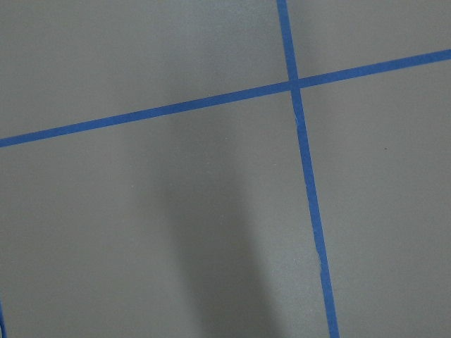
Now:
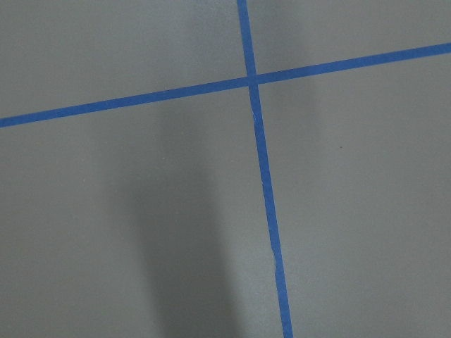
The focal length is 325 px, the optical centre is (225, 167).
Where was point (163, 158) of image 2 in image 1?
[208, 163]
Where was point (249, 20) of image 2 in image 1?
[290, 25]
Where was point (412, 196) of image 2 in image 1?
out of view
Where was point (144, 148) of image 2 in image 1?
[189, 154]
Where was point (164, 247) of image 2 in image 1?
[210, 249]
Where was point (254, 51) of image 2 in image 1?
[295, 55]
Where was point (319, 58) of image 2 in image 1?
[362, 60]
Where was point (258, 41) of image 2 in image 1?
[300, 45]
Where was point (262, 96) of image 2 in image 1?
[304, 100]
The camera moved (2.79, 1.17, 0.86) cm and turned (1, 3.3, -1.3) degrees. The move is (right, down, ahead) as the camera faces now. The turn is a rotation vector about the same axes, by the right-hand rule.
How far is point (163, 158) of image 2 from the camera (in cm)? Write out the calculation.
Same point in image 1: (208, 163)
Lens distortion: small
Corrected for the turn = (208, 163) rotated by (-1, -3.3, 1.3) degrees = (189, 168)
Parallax in x = 189 - 163 = 26 px
Pixels from centre = 189 - 225 = -36 px
Depth = (focal length × move right - pixels from centre × move ahead) / parallax = (325 × 2.79 - (-36) × 0.86) / 26 = (906.75 - (-30.96)) / 26 = 937.71 / 26 = 36.1 cm
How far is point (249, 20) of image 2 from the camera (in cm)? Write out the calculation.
Same point in image 1: (290, 25)
Lens distortion: small
Corrected for the turn = (290, 25) rotated by (-1, -3.3, 1.3) degrees = (273, 34)
Parallax in x = 273 - 249 = 24 px
Pixels from centre = 273 - 225 = 48 px
Depth = (focal length × move right - pixels from centre × move ahead) / parallax = (325 × 2.79 - 48 × 0.86) / 24 = (906.75 - 41.28) / 24 = 865.47 / 24 = 36.1 cm
